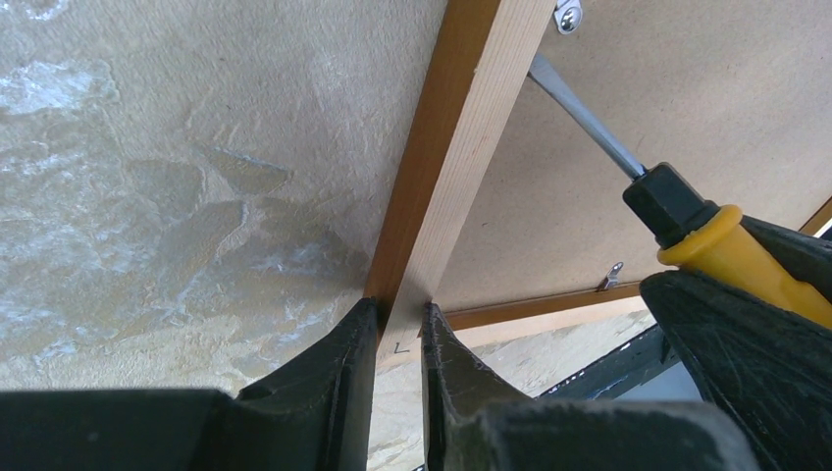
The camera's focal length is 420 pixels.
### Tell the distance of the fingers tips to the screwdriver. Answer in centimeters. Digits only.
9.3

